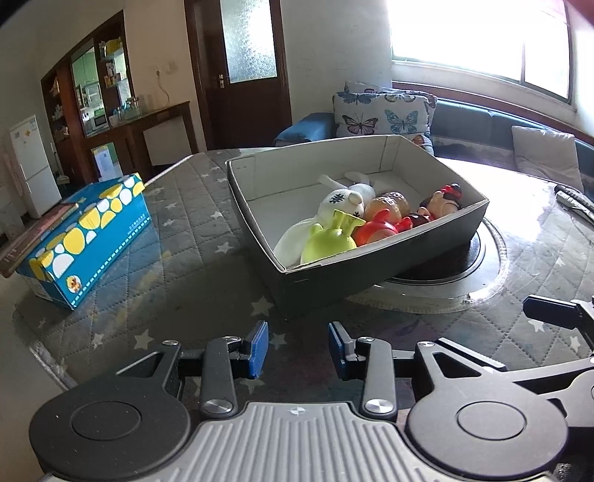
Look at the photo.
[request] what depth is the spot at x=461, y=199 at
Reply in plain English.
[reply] I'd estimate 0.313 m.
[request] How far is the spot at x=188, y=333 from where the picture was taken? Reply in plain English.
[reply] Approximately 0.242 m.
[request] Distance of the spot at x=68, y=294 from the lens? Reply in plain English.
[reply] About 0.258 m from the camera.
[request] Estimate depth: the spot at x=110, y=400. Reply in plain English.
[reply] Close to 0.054 m.
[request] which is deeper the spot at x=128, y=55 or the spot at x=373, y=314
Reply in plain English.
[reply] It would be the spot at x=128, y=55.
